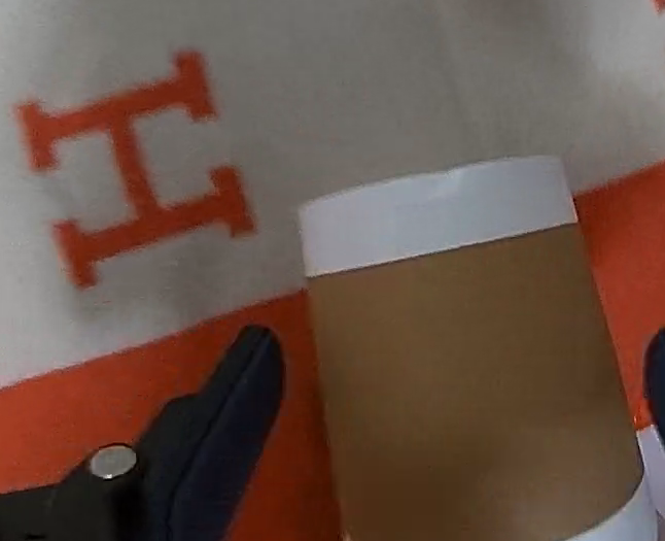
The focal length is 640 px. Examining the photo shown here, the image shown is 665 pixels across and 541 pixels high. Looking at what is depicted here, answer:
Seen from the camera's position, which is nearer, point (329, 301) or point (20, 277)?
point (329, 301)

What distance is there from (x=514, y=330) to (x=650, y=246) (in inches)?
3.72

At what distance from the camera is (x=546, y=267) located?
0.319ft

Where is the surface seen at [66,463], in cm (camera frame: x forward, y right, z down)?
(14.2, -6.7, 4.8)

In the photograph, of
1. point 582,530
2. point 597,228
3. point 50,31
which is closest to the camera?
point 582,530

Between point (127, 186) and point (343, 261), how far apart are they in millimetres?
60

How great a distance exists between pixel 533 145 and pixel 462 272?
7.3cm

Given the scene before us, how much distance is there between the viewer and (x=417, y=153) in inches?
5.79

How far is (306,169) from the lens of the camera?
0.143 meters

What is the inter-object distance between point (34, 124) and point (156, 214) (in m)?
0.036

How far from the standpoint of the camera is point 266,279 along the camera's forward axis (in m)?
0.145

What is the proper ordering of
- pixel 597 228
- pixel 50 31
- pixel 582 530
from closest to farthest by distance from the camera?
1. pixel 582 530
2. pixel 50 31
3. pixel 597 228

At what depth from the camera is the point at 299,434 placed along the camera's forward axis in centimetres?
15.2

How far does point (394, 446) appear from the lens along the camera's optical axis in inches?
3.88

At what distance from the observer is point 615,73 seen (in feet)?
0.505

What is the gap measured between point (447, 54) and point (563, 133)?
0.124 feet

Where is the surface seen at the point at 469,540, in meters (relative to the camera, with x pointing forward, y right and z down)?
(0.092, 0.020, 0.043)

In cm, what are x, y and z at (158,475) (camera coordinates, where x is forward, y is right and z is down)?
(8.2, -2.5, 2.8)

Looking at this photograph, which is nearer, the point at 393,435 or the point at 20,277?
the point at 393,435

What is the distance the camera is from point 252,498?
15.2 centimetres

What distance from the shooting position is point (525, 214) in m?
0.097

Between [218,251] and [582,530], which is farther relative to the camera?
[218,251]

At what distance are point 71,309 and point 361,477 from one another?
0.250 feet
